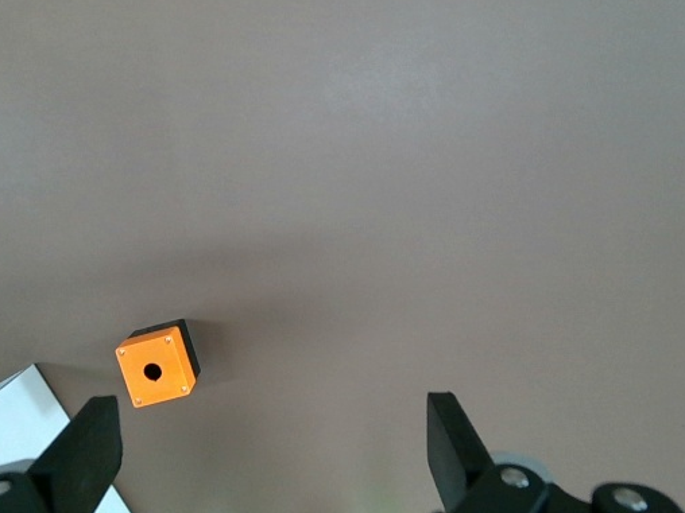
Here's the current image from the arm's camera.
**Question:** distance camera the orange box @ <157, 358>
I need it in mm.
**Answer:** 620 mm

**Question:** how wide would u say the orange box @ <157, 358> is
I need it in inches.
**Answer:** 3.5 in

